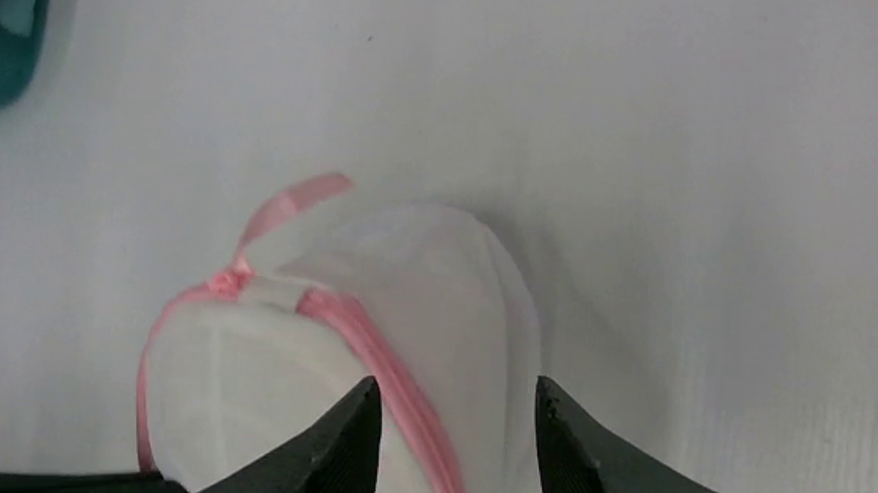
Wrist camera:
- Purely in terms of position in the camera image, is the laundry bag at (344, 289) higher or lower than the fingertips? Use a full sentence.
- In the camera image, the laundry bag at (344, 289) appears higher than the fingertips.
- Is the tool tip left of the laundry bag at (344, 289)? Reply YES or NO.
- NO
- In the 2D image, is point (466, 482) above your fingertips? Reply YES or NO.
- NO.
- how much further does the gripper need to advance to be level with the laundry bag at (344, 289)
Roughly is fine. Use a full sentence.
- For the fingertips to be even with the laundry bag at (344, 289), the arm must advance 6 cm.
